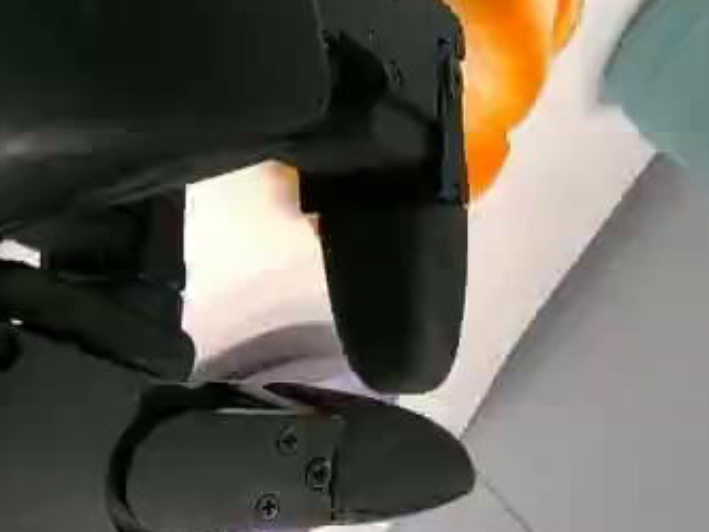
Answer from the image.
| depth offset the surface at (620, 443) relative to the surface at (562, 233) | 8 cm |
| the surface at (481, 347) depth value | 48 cm |
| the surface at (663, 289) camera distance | 49 cm |
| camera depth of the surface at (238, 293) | 27 cm |
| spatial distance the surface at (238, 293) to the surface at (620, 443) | 34 cm |
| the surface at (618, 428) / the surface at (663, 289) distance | 9 cm |
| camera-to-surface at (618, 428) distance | 52 cm |
